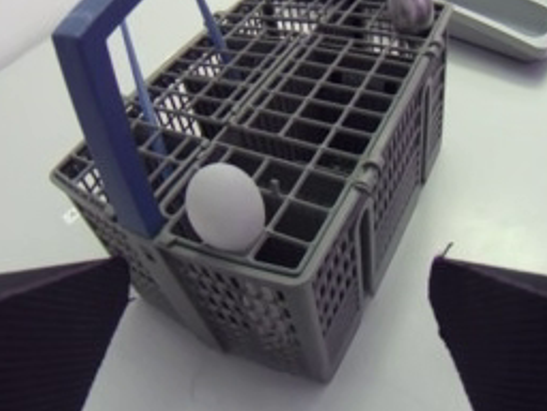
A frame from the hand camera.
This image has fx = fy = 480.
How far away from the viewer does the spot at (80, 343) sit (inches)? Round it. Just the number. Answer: 3
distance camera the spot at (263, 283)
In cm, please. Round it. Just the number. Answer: 17
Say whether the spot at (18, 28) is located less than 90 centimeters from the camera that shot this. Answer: Yes.
